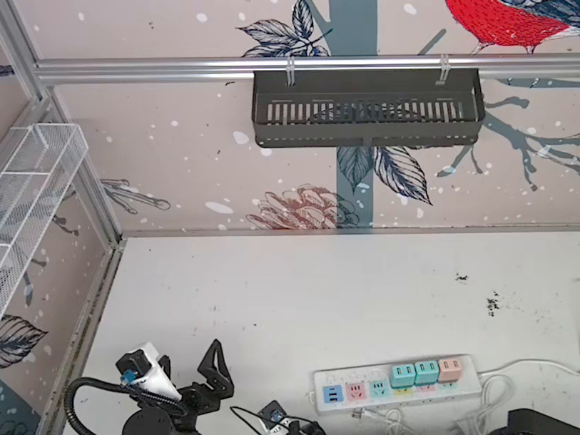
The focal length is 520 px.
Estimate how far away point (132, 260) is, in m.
1.21
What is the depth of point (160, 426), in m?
0.62
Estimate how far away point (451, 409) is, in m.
0.94
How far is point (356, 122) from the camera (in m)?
1.07
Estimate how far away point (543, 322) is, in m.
1.07
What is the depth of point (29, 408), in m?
0.96
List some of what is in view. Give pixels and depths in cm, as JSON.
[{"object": "black wire basket", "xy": [292, 109], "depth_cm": 95.6}]
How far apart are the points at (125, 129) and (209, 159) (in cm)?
17.6
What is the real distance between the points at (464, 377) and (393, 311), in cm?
20.8
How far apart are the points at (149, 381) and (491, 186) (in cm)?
85.6
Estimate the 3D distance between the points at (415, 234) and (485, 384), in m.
0.43
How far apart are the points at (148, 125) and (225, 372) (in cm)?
58.9
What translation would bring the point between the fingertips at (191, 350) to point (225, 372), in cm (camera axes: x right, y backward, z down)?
6.3, 4.4, 2.6
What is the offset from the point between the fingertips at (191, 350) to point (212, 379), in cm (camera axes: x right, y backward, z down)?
5.1, 8.1, 2.8
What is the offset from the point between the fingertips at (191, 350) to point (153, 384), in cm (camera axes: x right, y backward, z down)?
-2.5, 10.0, 3.2
